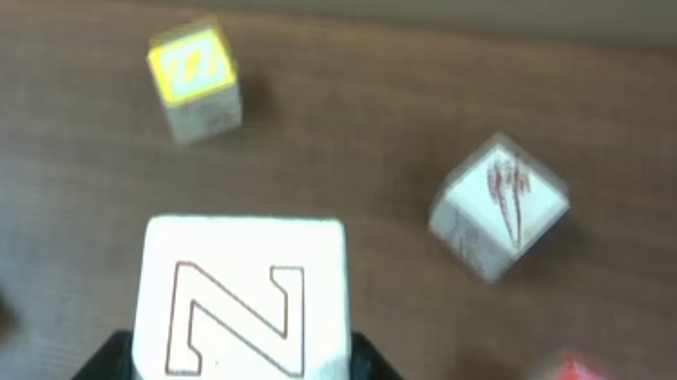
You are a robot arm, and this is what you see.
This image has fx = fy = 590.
Query: What's the camera depth reading for the point at [382, 324]? (Unit: inches) No need to be exact. Don't use digits.
Result: Nine inches.
Query: Please compare the point at [525, 66] and the point at [285, 257] and say which is nearer to the camera.
Result: The point at [285, 257].
Query: Work out how far the point at [95, 317] is from the camera's viewpoint. (Unit: inches) No need to be exact. Don't use digits.
Result: Eight inches.
Query: Is it the point at [290, 69] or the point at [205, 337] that's closer to the camera?
Result: The point at [205, 337].
Query: Depth to the point at [391, 199], please. (Unit: inches) No need to be exact. Don't use digits.
Result: Nine inches.
Query: Quick check: how far is the point at [285, 257] from the point at [290, 69]? (Unit: inches) No need to be exact. Don't use digits.
Result: Seven inches.
